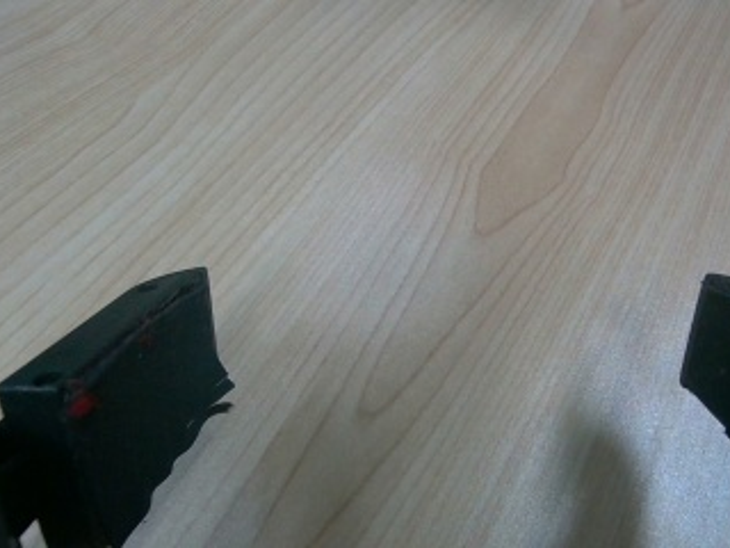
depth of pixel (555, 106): 16.2 cm.
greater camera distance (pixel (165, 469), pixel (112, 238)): Pixel (112, 238).
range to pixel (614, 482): 10.0 cm.
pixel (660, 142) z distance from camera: 15.0 cm.
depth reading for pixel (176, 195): 15.5 cm.
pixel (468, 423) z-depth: 11.0 cm.
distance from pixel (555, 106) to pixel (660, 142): 3.5 cm.
